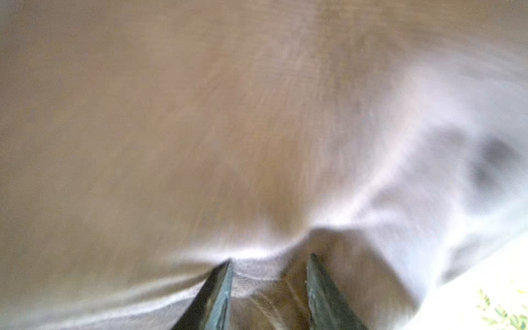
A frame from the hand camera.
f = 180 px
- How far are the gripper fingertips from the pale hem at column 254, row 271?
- Approximately 0.7 centimetres.
